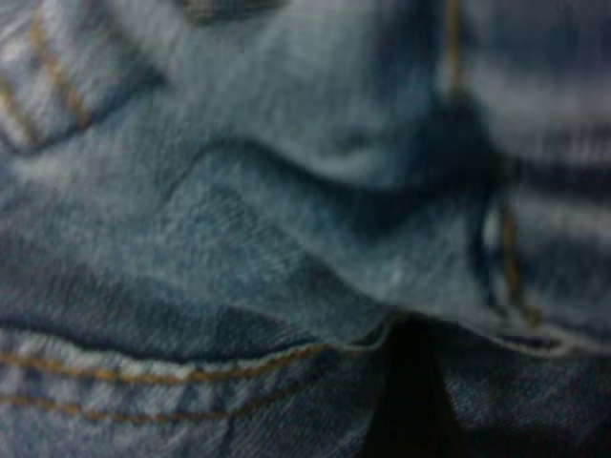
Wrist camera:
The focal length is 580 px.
From this vantage point, how far off is the surface at [565, 428]?
12.0 cm
What's the camera's distance to the surface at [423, 343]?
11.4 cm
Please estimate how far the surface at [333, 374] lies from the surface at [565, 428].
4.8 cm
Would you say the surface at [272, 343] sits under 5.4 cm away from the camera?
No
Need depth of the surface at [221, 231] from the camera.
10.4 cm
Tell me the distance from the viewpoint to the surface at [286, 171].
10.2 cm
What is the true 3D distance from the surface at [272, 343] to the surface at [286, 171]?
3.6 cm
